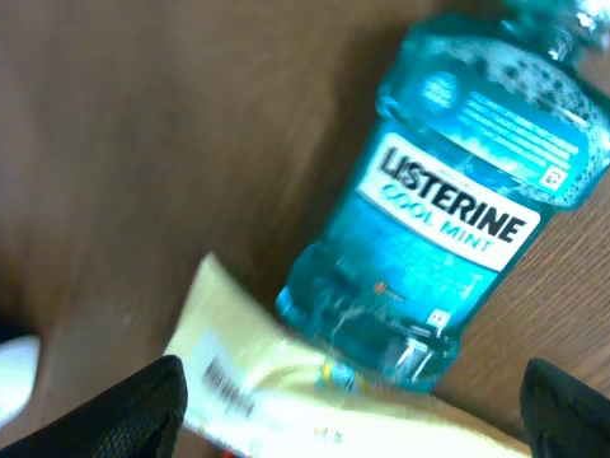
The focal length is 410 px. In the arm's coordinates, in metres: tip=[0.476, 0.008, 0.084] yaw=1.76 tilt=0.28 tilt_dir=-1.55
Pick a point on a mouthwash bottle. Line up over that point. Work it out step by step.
Mouthwash bottle: at (494, 144)
Spot straight below the gripper: (397, 263)
Offset right in the picture ≈ 0.028 m
Offset up in the picture ≈ 0.045 m
Picture right, in the arm's axes = (cos(yaw), sin(yaw)) = (cos(1.76), sin(1.76)) = (-0.188, 0.982)
Picture up, in the arm's axes = (-sin(yaw), cos(yaw)) = (-0.982, -0.188)
Move = offset right × picture right + offset up × picture up = 0.028 × (-0.188, 0.982) + 0.045 × (-0.982, -0.188) = (-0.049, 0.019) m
New position = tip + move = (0.476, 0.008) + (-0.049, 0.019) = (0.427, 0.027) m
Distance to move = √((-0.049)² + 0.019²) = 0.053 m
Lined up to begin with (within 0.02 m)? 0.053 ≥ 0.02, so no
